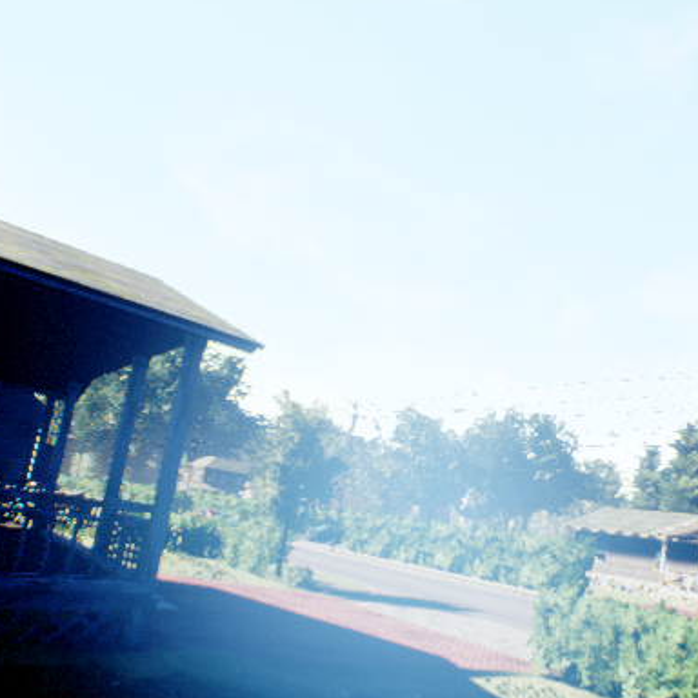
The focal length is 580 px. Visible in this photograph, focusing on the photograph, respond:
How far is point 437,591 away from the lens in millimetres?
24390

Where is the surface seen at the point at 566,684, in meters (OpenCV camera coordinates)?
(4.41, 6.87, 10.44)

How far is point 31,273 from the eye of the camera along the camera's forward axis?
723cm

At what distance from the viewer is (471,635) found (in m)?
14.6

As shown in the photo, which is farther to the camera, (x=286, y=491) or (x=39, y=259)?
(x=286, y=491)

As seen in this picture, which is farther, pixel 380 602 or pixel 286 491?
pixel 286 491

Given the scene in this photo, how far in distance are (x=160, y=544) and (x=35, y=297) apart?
355 cm

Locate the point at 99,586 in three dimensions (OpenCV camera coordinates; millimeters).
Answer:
(-3015, 2980, 7326)

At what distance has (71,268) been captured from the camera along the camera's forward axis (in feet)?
28.8

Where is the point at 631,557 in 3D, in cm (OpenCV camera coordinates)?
(2151, 1590, 3966)

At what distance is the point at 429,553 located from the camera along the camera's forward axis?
39486mm

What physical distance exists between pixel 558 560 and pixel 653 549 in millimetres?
14521

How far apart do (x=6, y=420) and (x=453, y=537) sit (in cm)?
4213

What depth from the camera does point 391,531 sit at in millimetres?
41709

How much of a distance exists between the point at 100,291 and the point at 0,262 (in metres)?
0.95

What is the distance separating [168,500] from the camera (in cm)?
806

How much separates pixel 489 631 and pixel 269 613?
6760 millimetres

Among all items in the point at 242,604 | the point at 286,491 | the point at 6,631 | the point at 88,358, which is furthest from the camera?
the point at 286,491

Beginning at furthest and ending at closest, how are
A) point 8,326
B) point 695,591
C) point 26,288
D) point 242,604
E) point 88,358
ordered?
point 695,591
point 242,604
point 88,358
point 8,326
point 26,288

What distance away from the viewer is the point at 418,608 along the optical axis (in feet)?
60.2

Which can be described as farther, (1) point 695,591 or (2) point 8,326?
(1) point 695,591

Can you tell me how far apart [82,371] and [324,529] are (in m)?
43.2

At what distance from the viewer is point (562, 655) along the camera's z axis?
10586 millimetres
